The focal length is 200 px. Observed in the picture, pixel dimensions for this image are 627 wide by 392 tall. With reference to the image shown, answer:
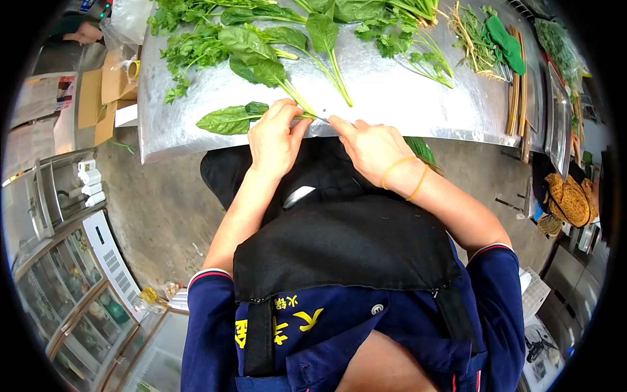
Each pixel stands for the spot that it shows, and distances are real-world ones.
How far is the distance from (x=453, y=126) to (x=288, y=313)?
421 millimetres

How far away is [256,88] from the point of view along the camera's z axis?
0.303 meters

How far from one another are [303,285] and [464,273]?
16.4 centimetres

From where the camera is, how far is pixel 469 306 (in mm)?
116

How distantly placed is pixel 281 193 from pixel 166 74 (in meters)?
0.372

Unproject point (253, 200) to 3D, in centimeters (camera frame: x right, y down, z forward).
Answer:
(-8.0, 0.5, 28.6)

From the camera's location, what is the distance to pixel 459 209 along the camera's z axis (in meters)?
0.211

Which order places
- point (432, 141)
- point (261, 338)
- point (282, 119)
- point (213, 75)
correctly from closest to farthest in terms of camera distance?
point (261, 338) → point (282, 119) → point (213, 75) → point (432, 141)

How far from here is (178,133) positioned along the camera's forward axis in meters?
0.333

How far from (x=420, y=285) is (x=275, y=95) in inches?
13.15

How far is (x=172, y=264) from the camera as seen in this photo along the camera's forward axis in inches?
52.72

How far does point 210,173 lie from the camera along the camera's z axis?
0.527 meters

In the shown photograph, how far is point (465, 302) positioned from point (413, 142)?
0.853m

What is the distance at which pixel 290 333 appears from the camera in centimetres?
13.5

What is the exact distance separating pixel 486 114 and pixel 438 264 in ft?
1.284

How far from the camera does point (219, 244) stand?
0.288m

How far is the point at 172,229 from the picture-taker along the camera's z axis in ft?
4.130

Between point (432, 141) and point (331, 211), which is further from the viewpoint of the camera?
point (432, 141)

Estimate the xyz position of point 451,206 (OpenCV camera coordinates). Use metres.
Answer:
(0.187, 0.012, 0.214)

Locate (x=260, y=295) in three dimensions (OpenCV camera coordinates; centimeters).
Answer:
(-4.2, 8.8, 16.0)

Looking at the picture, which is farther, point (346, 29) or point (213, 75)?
point (213, 75)

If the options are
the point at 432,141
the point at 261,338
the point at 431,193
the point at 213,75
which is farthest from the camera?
the point at 432,141

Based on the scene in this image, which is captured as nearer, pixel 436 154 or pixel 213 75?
pixel 213 75
